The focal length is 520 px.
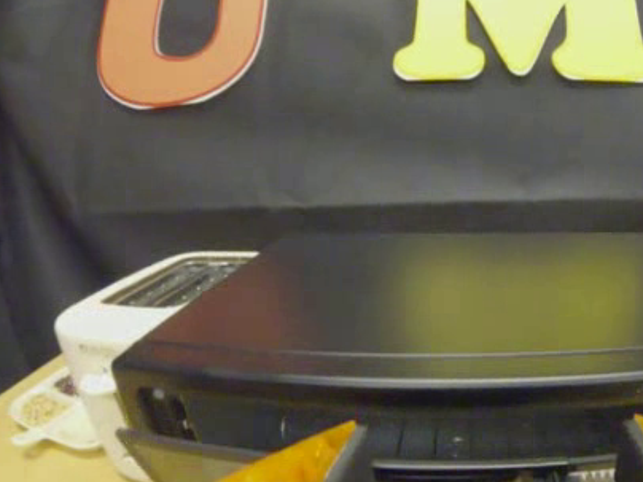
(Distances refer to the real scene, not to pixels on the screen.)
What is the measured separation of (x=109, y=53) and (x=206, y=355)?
27.32 inches

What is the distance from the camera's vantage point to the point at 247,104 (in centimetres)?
67.1

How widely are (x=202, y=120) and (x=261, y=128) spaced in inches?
3.54

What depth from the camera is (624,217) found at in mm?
563

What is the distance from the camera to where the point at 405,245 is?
0.353m

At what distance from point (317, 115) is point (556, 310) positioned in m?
0.502

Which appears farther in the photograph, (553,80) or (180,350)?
(553,80)

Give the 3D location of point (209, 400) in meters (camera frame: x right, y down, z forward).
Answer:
(-0.048, 0.070, 0.197)

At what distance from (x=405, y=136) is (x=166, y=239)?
36.6 centimetres

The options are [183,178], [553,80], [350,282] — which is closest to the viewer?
[350,282]

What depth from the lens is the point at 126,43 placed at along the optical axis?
2.310 ft

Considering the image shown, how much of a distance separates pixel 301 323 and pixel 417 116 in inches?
18.20

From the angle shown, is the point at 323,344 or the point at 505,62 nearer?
the point at 323,344

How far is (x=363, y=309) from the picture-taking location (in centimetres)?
24.2

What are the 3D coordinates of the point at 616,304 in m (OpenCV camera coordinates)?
(0.133, 0.034, 0.210)

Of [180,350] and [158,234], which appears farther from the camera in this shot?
[158,234]

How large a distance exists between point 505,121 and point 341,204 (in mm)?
234

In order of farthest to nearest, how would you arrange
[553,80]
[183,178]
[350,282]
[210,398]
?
[183,178], [553,80], [350,282], [210,398]

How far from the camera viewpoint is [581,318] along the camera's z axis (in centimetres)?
19.9

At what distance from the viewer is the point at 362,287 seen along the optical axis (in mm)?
275

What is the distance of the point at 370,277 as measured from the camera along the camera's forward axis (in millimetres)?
290

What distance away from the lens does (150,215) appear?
0.723 meters

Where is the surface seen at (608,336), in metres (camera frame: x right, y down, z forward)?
(0.110, 0.044, 0.179)
